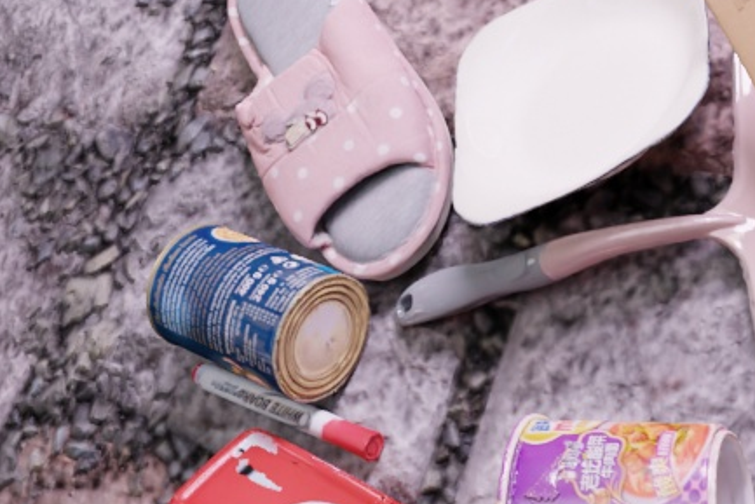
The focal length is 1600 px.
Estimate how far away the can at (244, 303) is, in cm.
91.6
